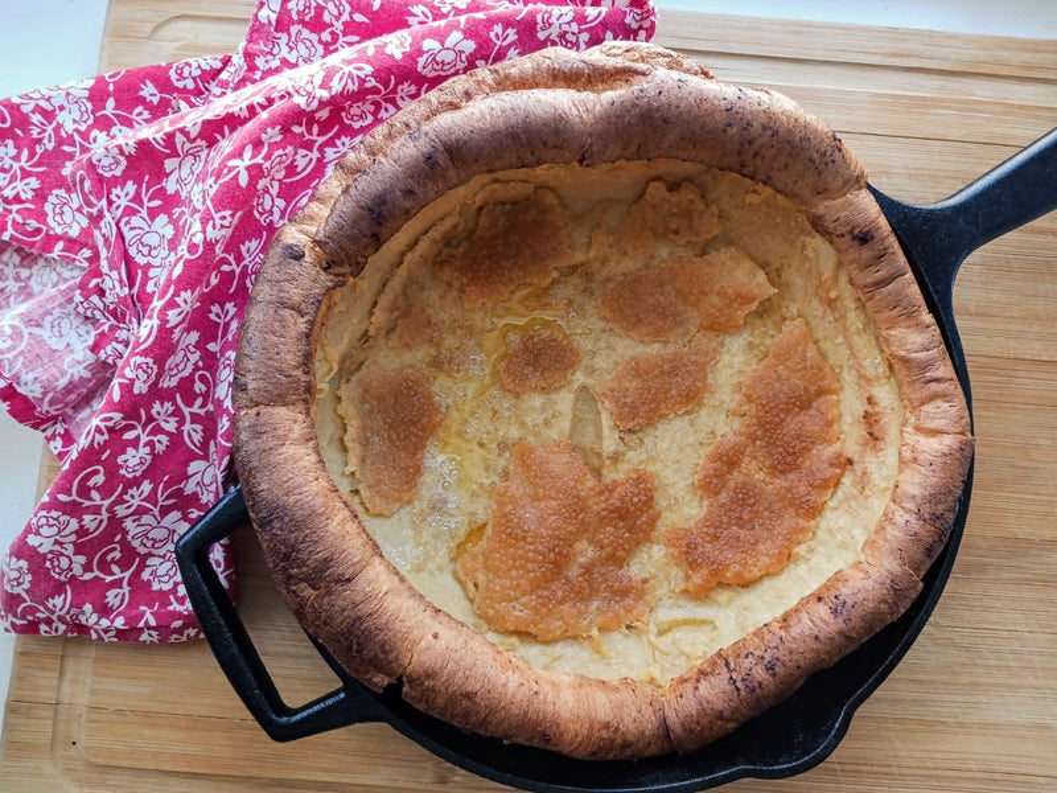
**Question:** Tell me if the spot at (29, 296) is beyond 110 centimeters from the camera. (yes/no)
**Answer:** No.

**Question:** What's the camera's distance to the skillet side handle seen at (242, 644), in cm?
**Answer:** Its depth is about 51.3 centimeters.

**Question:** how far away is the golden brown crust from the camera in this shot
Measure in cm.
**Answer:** I'd say 50.7 centimeters.

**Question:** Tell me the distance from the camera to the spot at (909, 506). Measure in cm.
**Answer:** 51.4 centimeters from the camera.

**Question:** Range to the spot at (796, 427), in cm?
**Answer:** That's 55.4 centimeters.

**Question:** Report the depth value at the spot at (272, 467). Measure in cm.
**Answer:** Close to 48.9 centimeters.

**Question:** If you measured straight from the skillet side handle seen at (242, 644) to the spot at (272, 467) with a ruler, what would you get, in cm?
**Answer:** The distance is about 8.1 centimeters.

